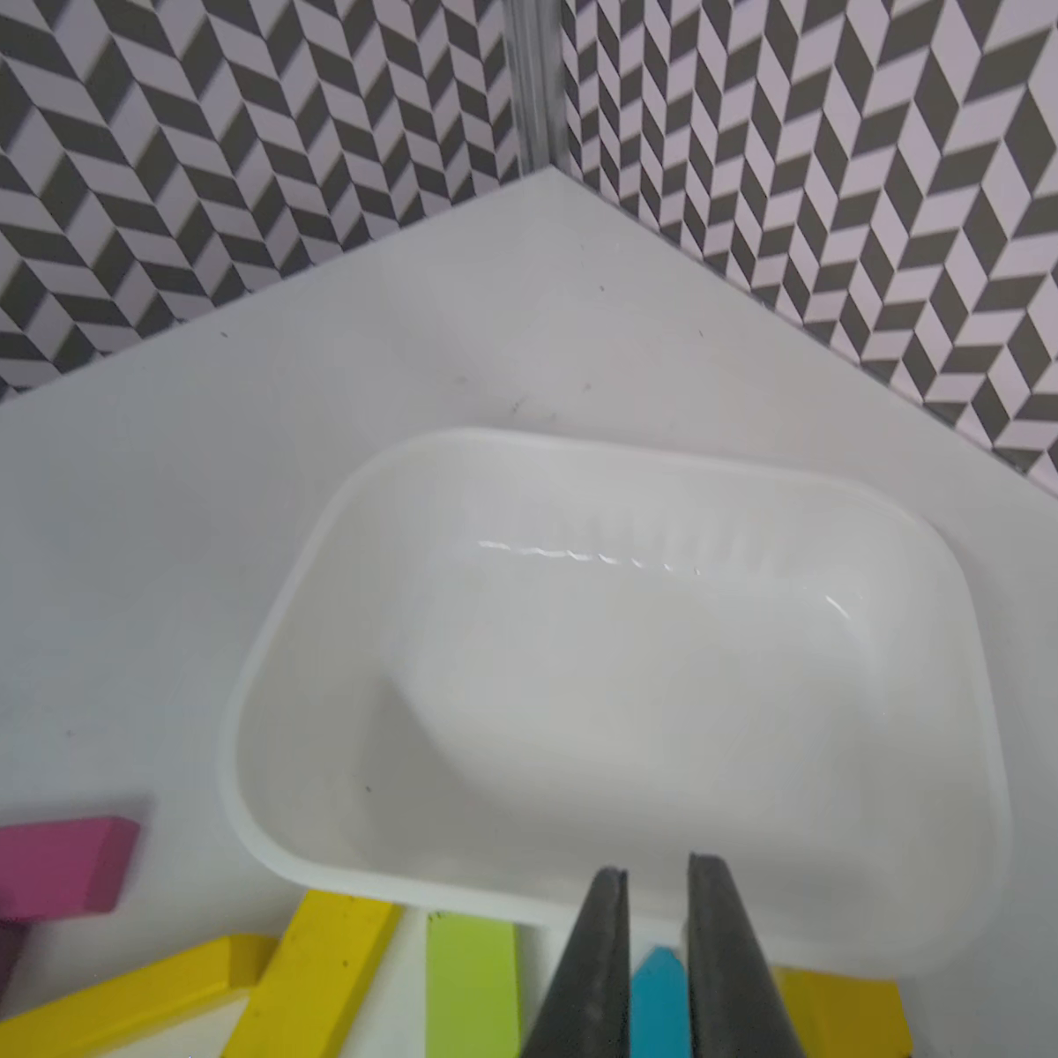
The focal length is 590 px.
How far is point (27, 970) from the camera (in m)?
0.207
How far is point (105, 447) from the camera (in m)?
0.327
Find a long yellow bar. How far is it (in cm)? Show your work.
Location: (304, 1004)
Opposite edges: (271, 963), (359, 1005)
Size in pixels = √((359 − 271)² + (1005 − 963)²) = 98 px
Actual size ≈ 3.3 cm
Distance = focal length × actual size ÷ size in pixels = 590 × 3.3 ÷ 98 = 19.9 cm
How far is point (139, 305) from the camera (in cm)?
41.4
